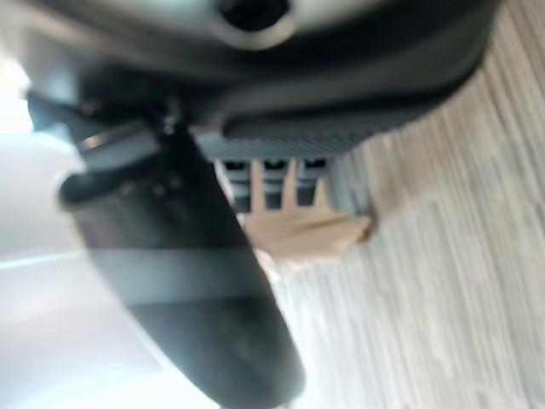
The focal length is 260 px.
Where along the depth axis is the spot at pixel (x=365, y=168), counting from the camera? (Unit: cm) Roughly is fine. approx. 93 centimeters
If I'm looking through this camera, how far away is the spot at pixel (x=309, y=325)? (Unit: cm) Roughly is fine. approx. 149 centimeters
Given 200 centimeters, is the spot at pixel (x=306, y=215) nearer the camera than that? yes
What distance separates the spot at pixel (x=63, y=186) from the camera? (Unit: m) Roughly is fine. approx. 0.06 meters
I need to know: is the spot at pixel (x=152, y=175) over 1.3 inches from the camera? yes
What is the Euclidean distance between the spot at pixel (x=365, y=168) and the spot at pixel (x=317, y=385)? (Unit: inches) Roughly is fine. approx. 51 inches
